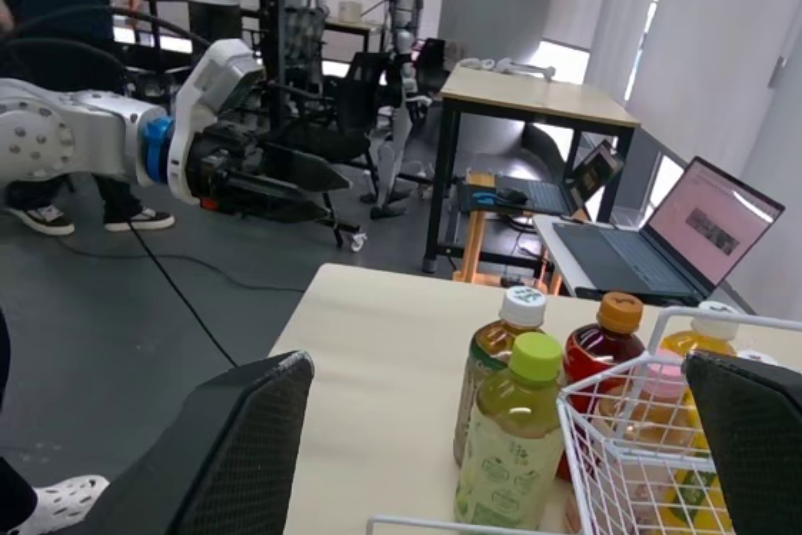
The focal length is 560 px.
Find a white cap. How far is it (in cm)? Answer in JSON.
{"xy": [522, 302], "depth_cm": 37.5}
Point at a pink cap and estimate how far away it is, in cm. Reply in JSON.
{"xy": [665, 384], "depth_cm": 32.5}
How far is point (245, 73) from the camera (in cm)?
37.0
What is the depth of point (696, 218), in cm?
115.6
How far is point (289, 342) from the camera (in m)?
0.568
